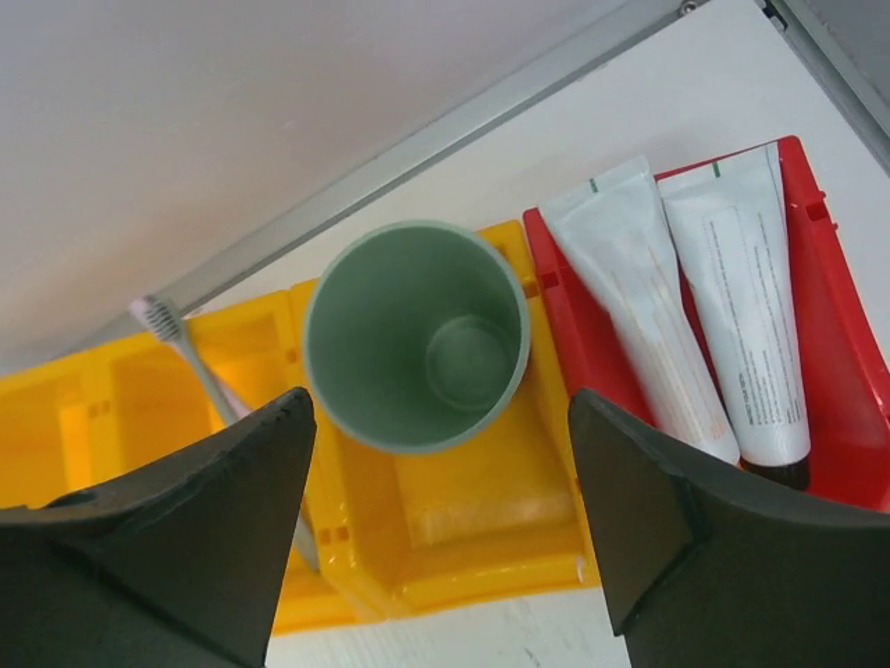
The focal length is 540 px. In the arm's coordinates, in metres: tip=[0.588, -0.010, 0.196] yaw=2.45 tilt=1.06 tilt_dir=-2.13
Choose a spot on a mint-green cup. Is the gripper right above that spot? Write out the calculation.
Mint-green cup: pixel (419, 334)
Going straight down, the gripper lands at: (512, 414)
Offset right in the image ≈ -0.047 m
Offset up in the image ≈ 0.043 m
Image right, in the arm's axes = (cos(yaw), sin(yaw)) = (cos(2.45), sin(2.45)) = (-0.770, 0.638)
Image up, in the arm's axes = (-sin(yaw), cos(yaw)) = (-0.638, -0.770)
Move = offset right · image right + offset up · image up = -0.047 · (-0.770, 0.638) + 0.043 · (-0.638, -0.770) = (0.009, -0.063) m
Target = tip + move = (0.588, -0.010) + (0.009, -0.063) = (0.597, -0.073) m
Length of the move = √(0.009² + (-0.063)²) = 0.064 m
Lined up (within 0.02 m)? 0.064 ≥ 0.02, so no
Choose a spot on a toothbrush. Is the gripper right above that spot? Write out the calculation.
Toothbrush: pixel (156, 313)
Going straight down, the gripper lands at: (512, 414)
Offset right in the image ≈ -0.163 m
Offset up in the image ≈ 0.047 m
Image right, in the arm's axes = (cos(yaw), sin(yaw)) = (cos(2.45), sin(2.45)) = (-0.770, 0.638)
Image up, in the arm's axes = (-sin(yaw), cos(yaw)) = (-0.638, -0.770)
Move = offset right · image right + offset up · image up = -0.163 · (-0.770, 0.638) + 0.047 · (-0.638, -0.770) = (0.096, -0.140) m
Target = tip + move = (0.588, -0.010) + (0.096, -0.140) = (0.684, -0.150) m
Length of the move = √(0.096² + (-0.140)²) = 0.170 m
Lined up (within 0.02 m)? 0.170 ≥ 0.02, so no
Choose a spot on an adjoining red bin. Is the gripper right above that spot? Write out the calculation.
Adjoining red bin: pixel (844, 369)
Going straight down, the gripper lands at: (512, 414)
Offset right in the image ≈ 0.145 m
Offset up in the image ≈ 0.016 m
Image right, in the arm's axes = (cos(yaw), sin(yaw)) = (cos(2.45), sin(2.45)) = (-0.770, 0.638)
Image up, in the arm's axes = (-sin(yaw), cos(yaw)) = (-0.638, -0.770)
Move = offset right · image right + offset up · image up = 0.145 · (-0.770, 0.638) + 0.016 · (-0.638, -0.770) = (-0.122, 0.080) m
Target = tip + move = (0.588, -0.010) + (-0.122, 0.080) = (0.466, 0.070) m
Length of the move = √((-0.122)² + 0.080²) = 0.146 m
Lined up (within 0.02 m)? 0.146 ≥ 0.02, so no
